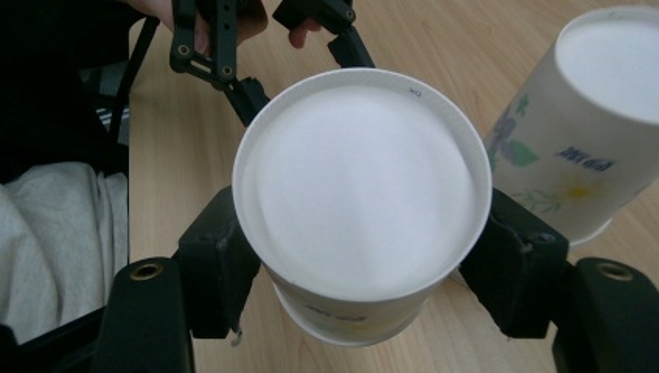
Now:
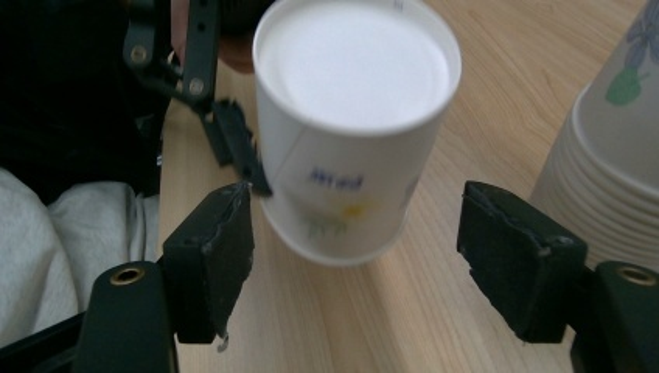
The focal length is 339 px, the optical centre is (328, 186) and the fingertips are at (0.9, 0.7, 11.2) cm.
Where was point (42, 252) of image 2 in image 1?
[11, 238]
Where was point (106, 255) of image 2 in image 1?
[77, 238]
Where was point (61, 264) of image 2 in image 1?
[33, 248]
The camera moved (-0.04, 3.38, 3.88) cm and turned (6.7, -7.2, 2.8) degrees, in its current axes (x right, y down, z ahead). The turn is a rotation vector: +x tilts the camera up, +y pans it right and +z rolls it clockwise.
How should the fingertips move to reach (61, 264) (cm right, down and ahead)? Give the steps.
Same point in image 1: (33, 248)
Lens distortion: small
With the camera's turn undone = (33, 248) rotated by (-6.7, 7.2, -2.8) degrees = (98, 295)
Shift in x = 98 - 61 = 37 px
Pixels from centre = 98 - 328 = -230 px
Depth = (focal length * move right - pixels from centre * move ahead) / shift = (339 * (-0.04) - (-230) * 3.88) / 37 = (-13.56 - (-892.4)) / 37 = 878.84 / 37 = 23.8 cm
Right of the camera: about -19.0 cm
Down from the camera: about 5.6 cm
Offset = (right, down, depth) - fingertips = (-19.0, 5.6, 23.8) - (0.9, 0.7, 11.2) = (-19.9, 4.9, 12.6) cm
Between the fingers? no
